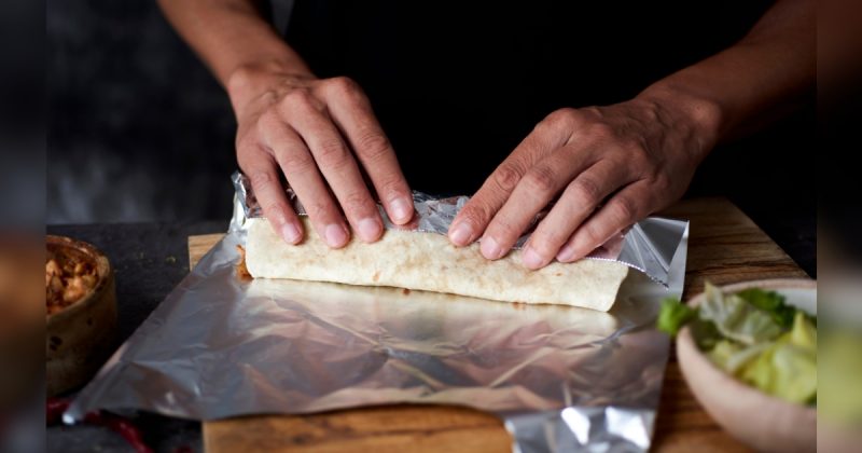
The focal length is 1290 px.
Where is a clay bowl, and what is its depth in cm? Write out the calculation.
Location: (80, 323)
Opposite edges: (71, 388), (91, 245)
Size in the image = sqrt((91 - 71)^2 + (388 - 245)^2) = 144 px
Physical size ≈ 7.5 cm
Distance from the camera = focal length * physical size / size in the image = 1290 * 7.5 / 144 = 67.2 cm
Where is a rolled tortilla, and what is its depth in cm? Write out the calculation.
Location: (433, 266)
Opposite edges: (246, 250), (617, 286)
Size in the image = sqrt((617 - 246)^2 + (286 - 250)^2) = 373 px
Physical size ≈ 21.7 cm
Distance from the camera = focal length * physical size / size in the image = 1290 * 21.7 / 373 = 75.0 cm
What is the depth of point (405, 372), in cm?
66.0
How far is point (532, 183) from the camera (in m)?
0.731
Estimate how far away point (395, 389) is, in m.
0.646
